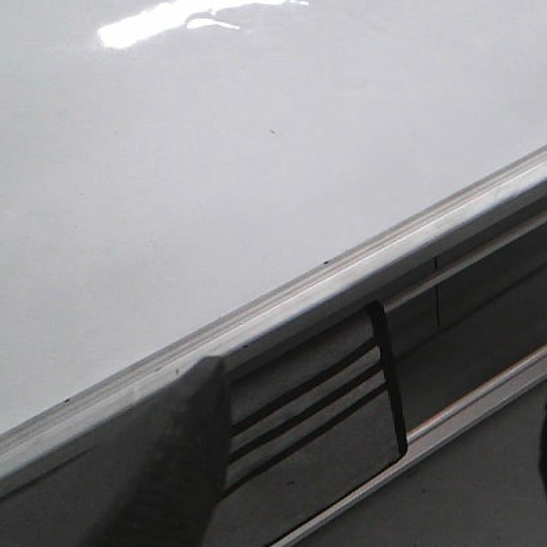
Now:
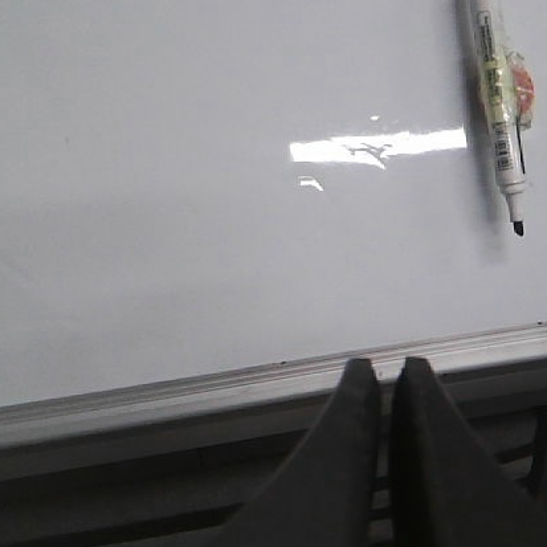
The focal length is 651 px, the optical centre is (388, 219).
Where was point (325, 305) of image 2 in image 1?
[90, 329]
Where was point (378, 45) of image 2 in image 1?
[32, 31]
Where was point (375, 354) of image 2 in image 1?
[166, 354]
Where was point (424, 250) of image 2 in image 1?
[180, 237]
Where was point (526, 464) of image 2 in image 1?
[375, 353]
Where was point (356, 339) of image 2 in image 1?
[140, 348]
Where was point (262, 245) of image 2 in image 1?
out of view
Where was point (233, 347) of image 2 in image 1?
[5, 406]
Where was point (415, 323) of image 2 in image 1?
[198, 310]
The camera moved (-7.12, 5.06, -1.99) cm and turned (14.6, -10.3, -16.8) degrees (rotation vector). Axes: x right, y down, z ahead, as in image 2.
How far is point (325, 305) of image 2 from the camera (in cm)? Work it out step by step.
Same point in image 1: (90, 329)
Lens distortion: small
Corrected for the turn = (90, 329) rotated by (-14.6, 10.3, 16.8) degrees = (166, 418)
Parallax in x = 166 - 325 = -159 px
Pixels from centre = 166 - 388 = -222 px
Depth = (focal length · move right - pixels from centre · move ahead) / parallax = (651 · (-7.12) - (-222) · (-1.99)) / (-159) = (-4635.12 - 441.78) / (-159) = -5076.9 / (-159) = 31.9 cm
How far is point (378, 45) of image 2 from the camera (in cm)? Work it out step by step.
Same point in image 1: (32, 31)
Lens distortion: small
Corrected for the turn = (32, 31) rotated by (-14.6, 10.3, 16.8) degrees = (222, 140)
Parallax in x = 222 - 378 = -156 px
Pixels from centre = 222 - 388 = -166 px
Depth = (focal length · move right - pixels from centre · move ahead) / parallax = (651 · (-7.12) - (-166) · (-1.99)) / (-156) = (-4635.12 - 330.34) / (-156) = -4965.46 / (-156) = 31.8 cm
